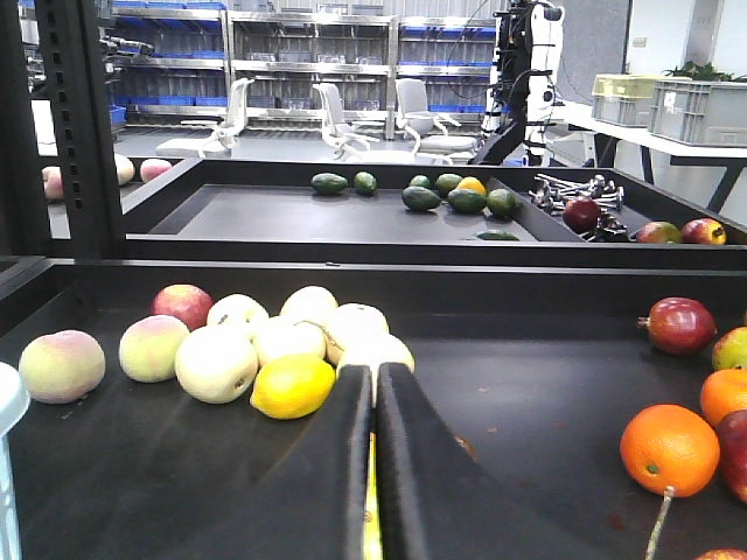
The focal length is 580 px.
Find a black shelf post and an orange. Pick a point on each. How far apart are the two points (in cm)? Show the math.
Black shelf post: at (68, 26), depth ~ 75.6 cm
Orange: at (668, 443), depth ~ 49.7 cm
Difference in the image plane ~ 79.4 cm
Depth difference = 75.6 - 49.7 = 25.9 cm
Total distance = sqrt(difference in the image plane**2 + depth difference**2) = sqrt(79.4**2 + 25.9**2) = 83.5 cm
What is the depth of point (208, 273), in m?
0.837
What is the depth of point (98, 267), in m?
0.832
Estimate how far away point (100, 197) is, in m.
0.851
